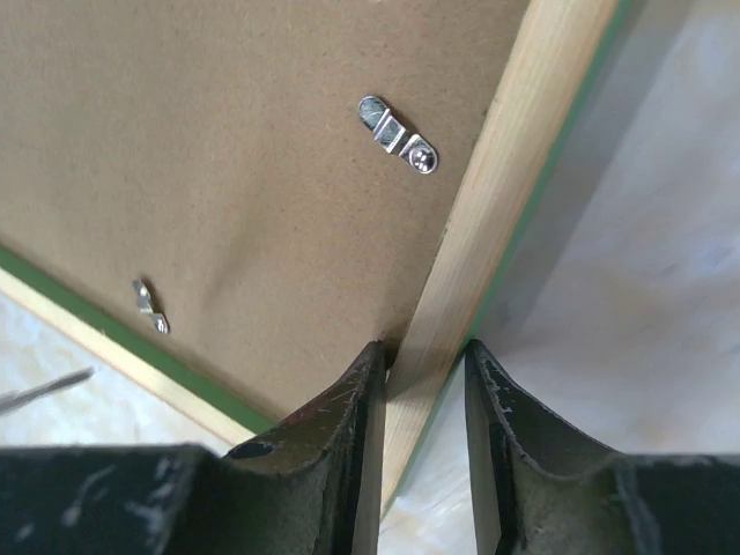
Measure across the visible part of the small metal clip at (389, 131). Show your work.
Physical size ≈ 2.4 cm
Edges: (360, 104), (432, 170)
Size in pixels = √((432 - 360)² + (170 - 104)²) = 98 px
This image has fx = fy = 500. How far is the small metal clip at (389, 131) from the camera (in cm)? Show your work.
Distance from the camera = focal length · physical size / size in pixels = 500 · 2.4 / 98 = 12.2 cm
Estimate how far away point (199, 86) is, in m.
0.137
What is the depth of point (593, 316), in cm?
13.1
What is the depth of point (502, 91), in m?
0.108
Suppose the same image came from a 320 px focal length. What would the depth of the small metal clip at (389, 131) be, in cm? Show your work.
Distance from the camera = focal length · physical size / size in pixels = 320 · 2.4 / 98 = 7.8 cm
